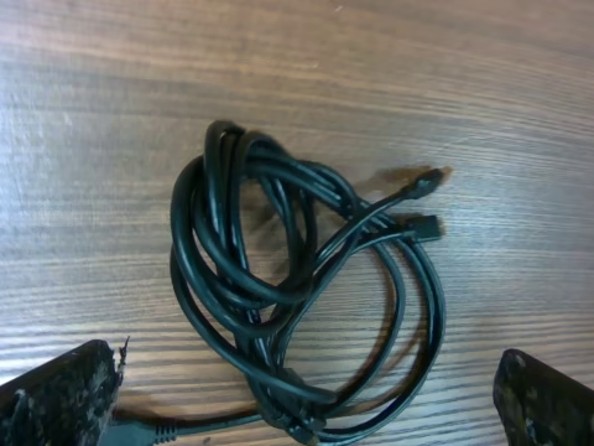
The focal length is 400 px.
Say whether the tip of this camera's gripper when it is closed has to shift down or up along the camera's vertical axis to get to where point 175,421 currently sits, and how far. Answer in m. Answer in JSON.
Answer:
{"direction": "down", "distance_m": 0.071}

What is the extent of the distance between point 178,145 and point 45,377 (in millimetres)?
141

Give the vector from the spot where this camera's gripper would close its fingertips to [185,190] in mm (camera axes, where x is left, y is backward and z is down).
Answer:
(41, -44, -45)

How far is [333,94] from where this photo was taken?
0.711 feet

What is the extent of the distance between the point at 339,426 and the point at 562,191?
0.712 feet

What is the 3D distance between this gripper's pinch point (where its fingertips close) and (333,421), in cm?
16.9

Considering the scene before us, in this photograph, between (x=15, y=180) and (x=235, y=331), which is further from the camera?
(x=15, y=180)

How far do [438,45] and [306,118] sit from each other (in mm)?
93

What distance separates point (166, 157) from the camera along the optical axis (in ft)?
0.644

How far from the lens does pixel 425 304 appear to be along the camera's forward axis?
24.9 cm

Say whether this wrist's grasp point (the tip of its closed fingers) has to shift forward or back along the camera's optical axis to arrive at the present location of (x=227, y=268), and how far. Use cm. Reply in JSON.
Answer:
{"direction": "forward", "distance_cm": 4.0}

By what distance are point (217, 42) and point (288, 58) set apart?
37 millimetres

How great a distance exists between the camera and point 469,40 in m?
0.237

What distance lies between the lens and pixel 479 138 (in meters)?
0.246

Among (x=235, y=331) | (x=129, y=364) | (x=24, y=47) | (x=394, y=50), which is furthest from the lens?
(x=394, y=50)

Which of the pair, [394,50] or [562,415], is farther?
[394,50]

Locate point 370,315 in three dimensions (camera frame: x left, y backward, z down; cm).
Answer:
(-4.4, -23.8, 5.5)

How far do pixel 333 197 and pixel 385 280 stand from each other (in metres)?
0.066

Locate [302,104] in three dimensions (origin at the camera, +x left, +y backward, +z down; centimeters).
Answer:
(-0.3, -21.2, -6.2)

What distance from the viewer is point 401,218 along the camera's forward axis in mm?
237

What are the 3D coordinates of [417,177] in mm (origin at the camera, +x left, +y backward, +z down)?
(-70, -231, -26)

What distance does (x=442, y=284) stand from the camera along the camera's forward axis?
251 millimetres

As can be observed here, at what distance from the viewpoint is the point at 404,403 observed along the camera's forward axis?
0.245 meters

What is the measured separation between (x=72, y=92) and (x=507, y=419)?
0.668 feet

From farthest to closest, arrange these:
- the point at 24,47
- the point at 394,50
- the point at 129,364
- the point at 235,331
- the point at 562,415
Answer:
the point at 394,50 → the point at 129,364 → the point at 24,47 → the point at 235,331 → the point at 562,415

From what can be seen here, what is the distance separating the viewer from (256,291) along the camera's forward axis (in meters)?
0.139

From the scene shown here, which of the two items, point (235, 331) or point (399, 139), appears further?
point (399, 139)
